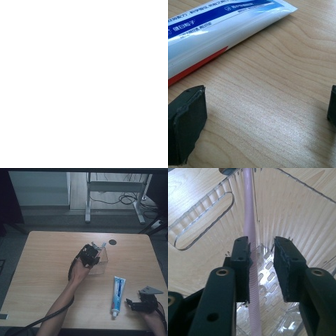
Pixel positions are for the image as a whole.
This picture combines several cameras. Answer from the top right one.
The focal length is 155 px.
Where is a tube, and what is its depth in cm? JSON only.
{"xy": [184, 39], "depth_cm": 10.0}
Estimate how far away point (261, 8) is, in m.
0.131
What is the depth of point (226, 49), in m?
0.123
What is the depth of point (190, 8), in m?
0.159
